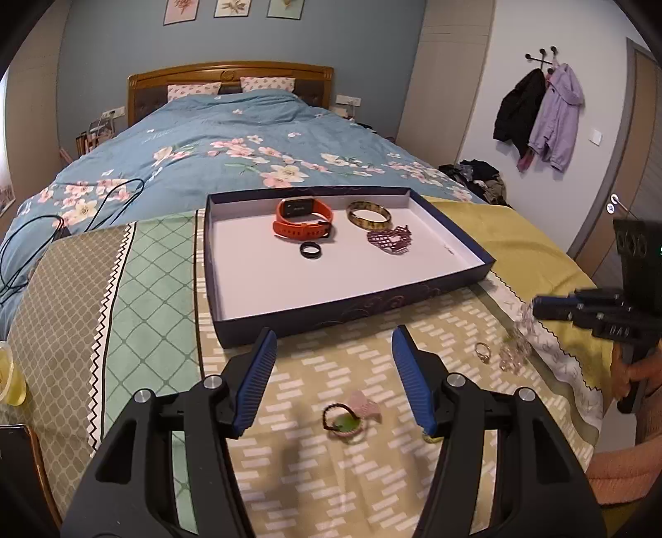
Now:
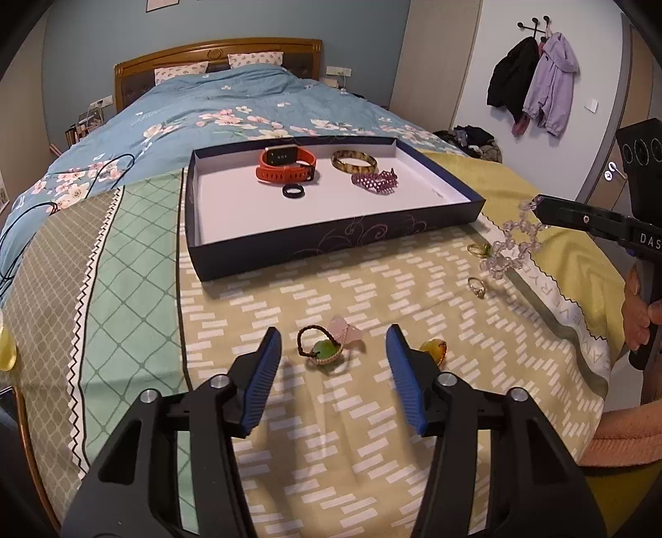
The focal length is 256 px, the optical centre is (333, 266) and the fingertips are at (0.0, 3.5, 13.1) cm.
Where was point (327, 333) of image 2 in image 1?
[347, 409]
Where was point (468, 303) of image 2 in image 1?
[474, 370]
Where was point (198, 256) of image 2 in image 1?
[222, 328]
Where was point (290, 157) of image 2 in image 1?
[306, 208]
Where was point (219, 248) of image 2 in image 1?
[244, 322]
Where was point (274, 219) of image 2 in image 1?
[293, 283]
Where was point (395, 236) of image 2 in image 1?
[409, 302]
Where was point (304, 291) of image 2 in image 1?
[324, 363]
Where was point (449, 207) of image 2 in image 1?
[461, 273]
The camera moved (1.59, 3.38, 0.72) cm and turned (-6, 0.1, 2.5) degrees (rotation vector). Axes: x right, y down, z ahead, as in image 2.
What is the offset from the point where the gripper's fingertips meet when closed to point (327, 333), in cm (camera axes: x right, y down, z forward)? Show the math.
In image 1: (347, 409)
Lens distortion: too large to triangulate
Depth by eye ≈ 14.5 cm
Right of the camera = (x - centre x) · depth / focal length = (327 - 333) · 14.5 / 256 = -0.3 cm
Down from the camera = (y - centre y) · depth / focal length = (333 - 266) · 14.5 / 256 = 3.8 cm
From the fingertips = (right, down, depth) - fingertips = (-0.3, 3.8, 14.5) - (0.0, 3.5, 13.1) = (-0.3, 0.3, 1.4) cm
Would closing now pinch that exact spot? maybe
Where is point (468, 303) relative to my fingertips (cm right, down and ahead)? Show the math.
In image 1: (474, 370)
Lens distortion: too large to triangulate
Depth by eye ≈ 18.1 cm
Right of the camera ≈ 10.7 cm
Down from the camera ≈ 2.9 cm
From the fingertips = (right, down, depth) - fingertips = (10.7, 2.9, 18.1) - (0.0, 3.5, 13.1) = (10.7, -0.6, 5.0) cm
Would closing now pinch that exact spot? no
